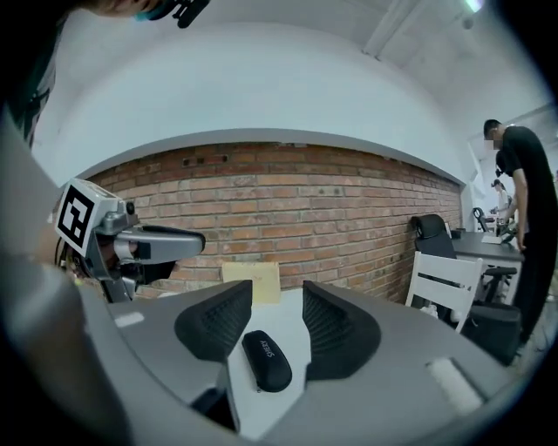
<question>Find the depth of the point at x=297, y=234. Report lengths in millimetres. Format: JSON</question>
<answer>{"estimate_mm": 584}</answer>
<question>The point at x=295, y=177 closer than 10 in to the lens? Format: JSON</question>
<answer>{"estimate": false}</answer>
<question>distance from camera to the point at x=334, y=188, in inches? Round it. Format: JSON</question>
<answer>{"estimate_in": 24}</answer>
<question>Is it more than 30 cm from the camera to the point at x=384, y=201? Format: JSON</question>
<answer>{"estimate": true}</answer>
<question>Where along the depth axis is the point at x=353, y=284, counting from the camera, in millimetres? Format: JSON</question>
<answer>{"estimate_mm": 609}</answer>
